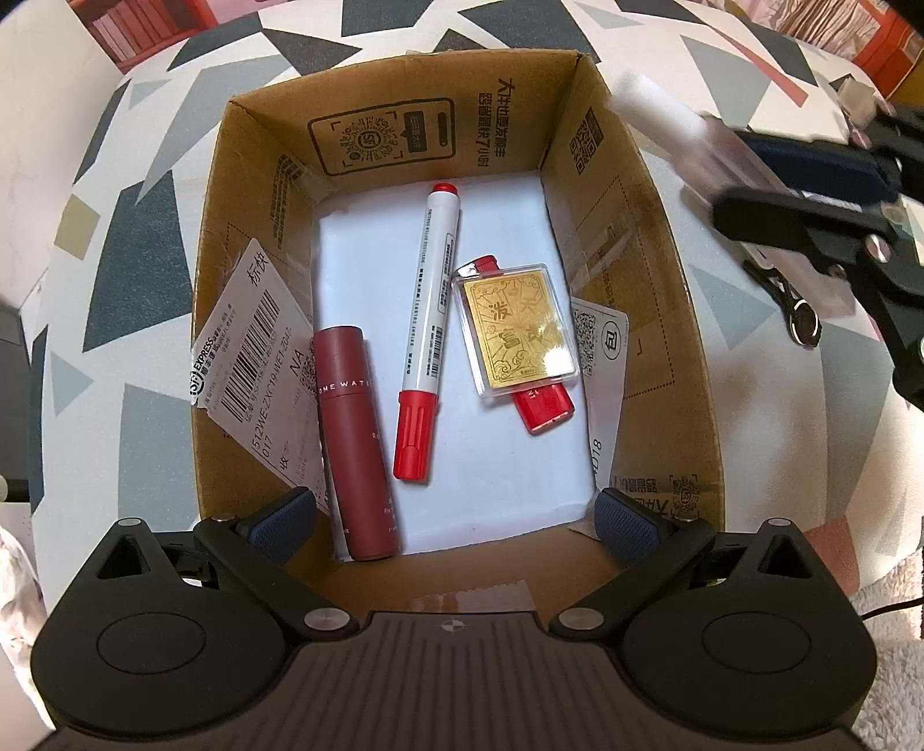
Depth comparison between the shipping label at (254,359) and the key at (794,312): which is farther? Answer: The key
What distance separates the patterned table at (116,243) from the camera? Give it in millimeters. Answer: 230 millimeters
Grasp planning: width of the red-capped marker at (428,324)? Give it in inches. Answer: 0.6 inches
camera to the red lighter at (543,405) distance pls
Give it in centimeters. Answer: 19.1 centimeters
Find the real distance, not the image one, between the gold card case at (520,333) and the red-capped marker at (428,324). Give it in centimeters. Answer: 4.3 centimeters
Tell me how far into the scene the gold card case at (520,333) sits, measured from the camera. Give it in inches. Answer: 7.5 inches
